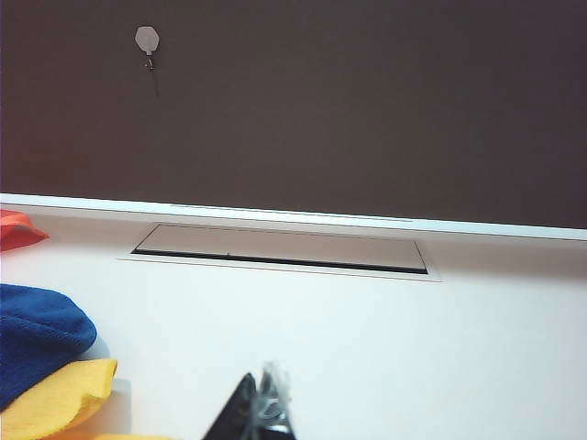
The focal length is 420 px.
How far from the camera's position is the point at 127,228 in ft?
1.98

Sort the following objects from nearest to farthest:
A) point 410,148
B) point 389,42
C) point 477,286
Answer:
1. point 477,286
2. point 389,42
3. point 410,148

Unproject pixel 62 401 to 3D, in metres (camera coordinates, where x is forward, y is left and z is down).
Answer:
(0.265, 0.150, 0.116)

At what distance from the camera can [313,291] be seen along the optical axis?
468 mm

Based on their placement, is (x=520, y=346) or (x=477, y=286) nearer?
(x=520, y=346)

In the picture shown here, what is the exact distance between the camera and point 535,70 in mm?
530

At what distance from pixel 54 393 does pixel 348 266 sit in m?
0.34

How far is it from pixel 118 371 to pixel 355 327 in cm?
21.4

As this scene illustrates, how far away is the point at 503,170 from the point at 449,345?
306 millimetres

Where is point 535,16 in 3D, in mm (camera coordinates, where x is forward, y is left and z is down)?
(506, -287, -246)

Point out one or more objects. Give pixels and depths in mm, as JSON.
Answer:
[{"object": "yellow cloth", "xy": [55, 399], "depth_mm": 269}]

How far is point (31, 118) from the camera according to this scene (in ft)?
1.97

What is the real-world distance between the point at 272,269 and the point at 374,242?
0.16 metres

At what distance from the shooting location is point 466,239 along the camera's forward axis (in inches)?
24.20

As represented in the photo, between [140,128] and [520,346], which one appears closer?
[520,346]

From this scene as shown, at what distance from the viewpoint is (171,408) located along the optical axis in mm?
311

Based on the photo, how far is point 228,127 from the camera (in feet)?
1.93

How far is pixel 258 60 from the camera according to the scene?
55.0cm
